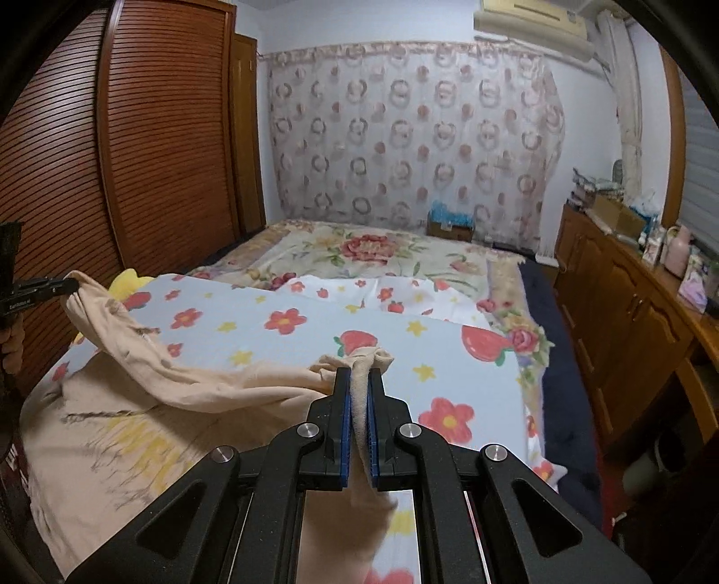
(1) the camera and point column 295, row 247 less than 60 cm apart? Reply YES or NO.
Solution: NO
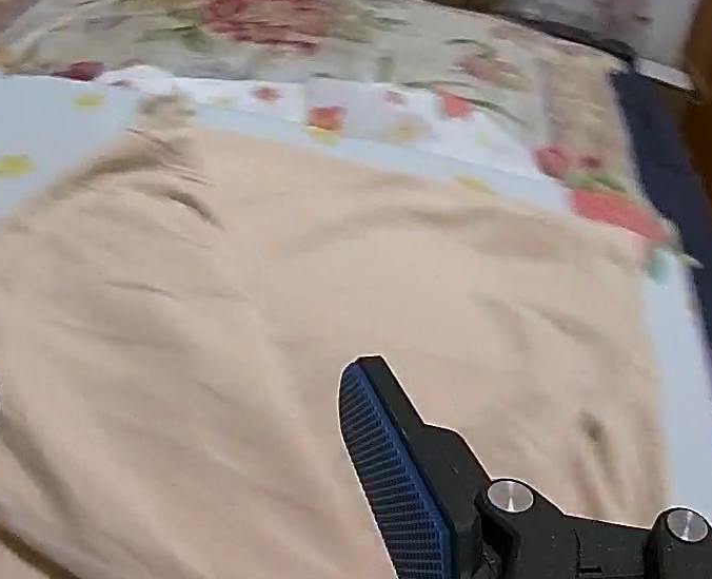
(2) the camera and point column 571, row 360 less than 58 cm apart? Reply YES or NO.
Solution: YES
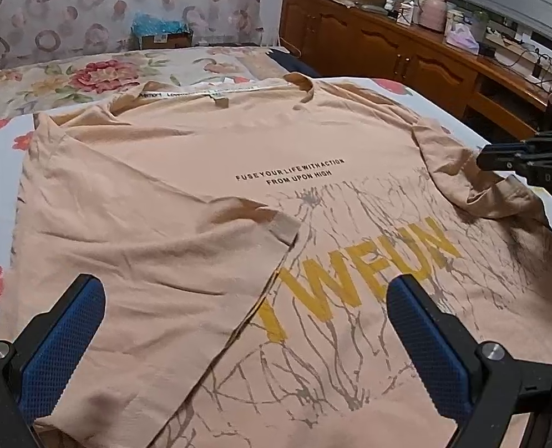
(3) the camera and point column 348, row 377 less than 30 cm apart? Reply YES or NO.
Solution: YES
